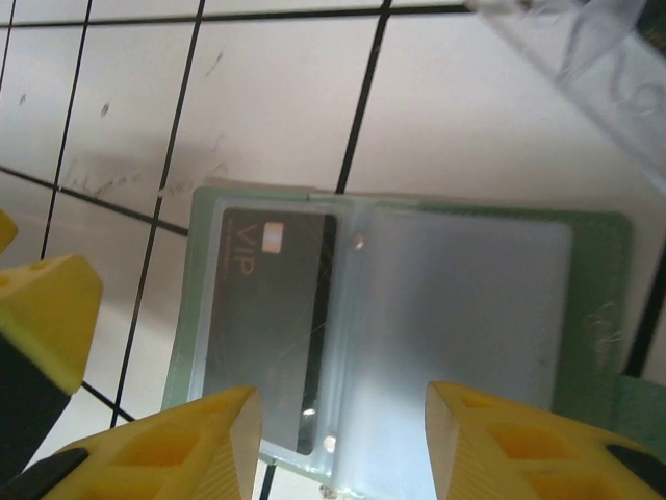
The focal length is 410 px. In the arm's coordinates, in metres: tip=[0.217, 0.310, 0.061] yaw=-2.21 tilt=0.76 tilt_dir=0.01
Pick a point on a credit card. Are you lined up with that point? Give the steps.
Credit card: at (260, 313)
Going straight down, the gripper lands at: (414, 372)
Gap right in the picture ≈ -0.057 m
Gap up in the picture ≈ 0.020 m
Picture right, in the arm's axes = (cos(yaw), sin(yaw)) = (cos(-2.21), sin(-2.21)) = (-0.597, -0.803)
Picture up, in the arm's axes = (-sin(yaw), cos(yaw)) = (0.803, -0.597)
Move = gap right × picture right + gap up × picture up = -0.057 × (-0.597, -0.803) + 0.020 × (0.803, -0.597) = (0.050, 0.034) m
New position = tip + move = (0.217, 0.310) + (0.050, 0.034) = (0.267, 0.344) m
Length of the move = √(0.050² + 0.034²) = 0.060 m
Lined up (within 0.02 m)? 0.060 ≥ 0.02, so no
